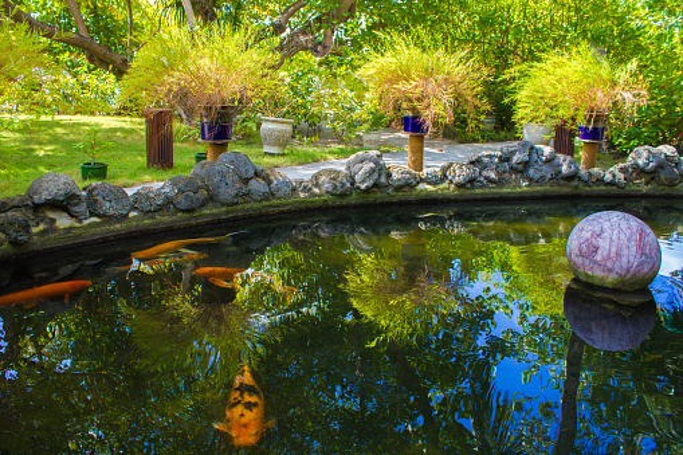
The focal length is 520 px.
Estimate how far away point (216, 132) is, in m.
6.109
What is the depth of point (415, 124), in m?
7.000
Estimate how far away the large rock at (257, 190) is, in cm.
608.6
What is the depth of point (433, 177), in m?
7.121
